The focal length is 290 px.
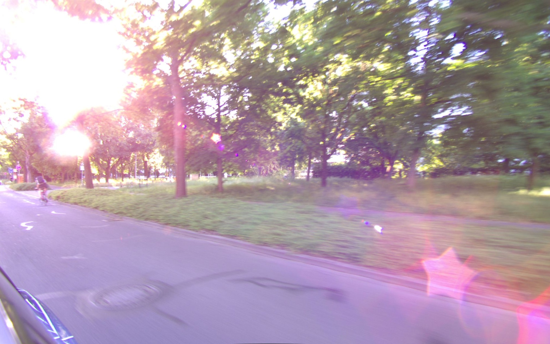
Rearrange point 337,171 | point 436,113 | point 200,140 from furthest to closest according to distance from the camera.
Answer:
point 337,171 → point 200,140 → point 436,113

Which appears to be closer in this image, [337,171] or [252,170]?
[252,170]

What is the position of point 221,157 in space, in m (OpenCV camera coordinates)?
(-3.09, -0.84, 17.90)

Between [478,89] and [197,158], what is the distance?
14782 millimetres

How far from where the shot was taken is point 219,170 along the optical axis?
2138cm

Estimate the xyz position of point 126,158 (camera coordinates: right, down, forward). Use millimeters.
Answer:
(-20543, -1664, 40641)

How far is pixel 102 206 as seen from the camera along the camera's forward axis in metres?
12.8

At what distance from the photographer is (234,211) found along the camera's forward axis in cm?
839

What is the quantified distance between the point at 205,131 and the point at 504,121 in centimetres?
1598

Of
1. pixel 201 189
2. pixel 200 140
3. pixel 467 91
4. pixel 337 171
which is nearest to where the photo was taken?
pixel 467 91

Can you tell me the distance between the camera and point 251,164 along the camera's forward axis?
18.7 m

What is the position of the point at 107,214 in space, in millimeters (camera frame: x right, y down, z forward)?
(-6806, 1755, 11933)

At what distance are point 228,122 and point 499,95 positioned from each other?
52.0ft

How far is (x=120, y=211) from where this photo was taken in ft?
37.2

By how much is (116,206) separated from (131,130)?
29437mm

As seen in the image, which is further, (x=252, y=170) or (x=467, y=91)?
(x=252, y=170)

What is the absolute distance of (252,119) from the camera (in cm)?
1715

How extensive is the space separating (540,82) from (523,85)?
38 centimetres

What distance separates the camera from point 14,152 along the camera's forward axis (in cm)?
3597

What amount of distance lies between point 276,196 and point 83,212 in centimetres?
929

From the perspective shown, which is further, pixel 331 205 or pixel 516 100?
pixel 331 205

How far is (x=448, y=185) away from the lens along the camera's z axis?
49.7 feet

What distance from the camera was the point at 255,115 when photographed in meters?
17.3
